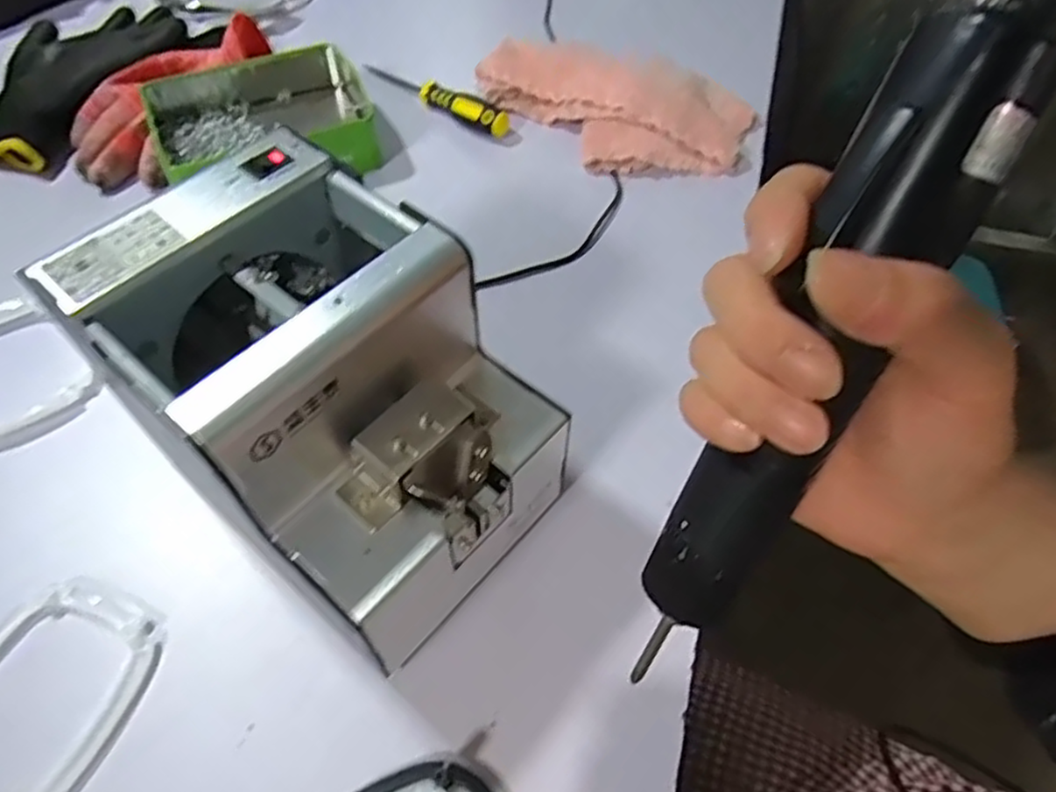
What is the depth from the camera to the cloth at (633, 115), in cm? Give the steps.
Edges: (475, 70), (755, 124)
True size across the line of sight ≈ 22.5 cm
Size in pixels = √((755 - 475)² + (124 - 70)²) = 285 px
Focal length ≈ 700 px
Distance from the camera = focal length × true size / size in pixels = 700 × 22.5 / 285 = 55.3 cm
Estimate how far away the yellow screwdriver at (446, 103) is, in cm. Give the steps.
Edges: (368, 65), (508, 134)
True size across the line of sight ≈ 12.7 cm
Size in pixels = √((508 - 368)² + (134 - 65)²) = 156 px
Distance from the camera = focal length × true size / size in pixels = 700 × 12.7 / 156 = 57.0 cm
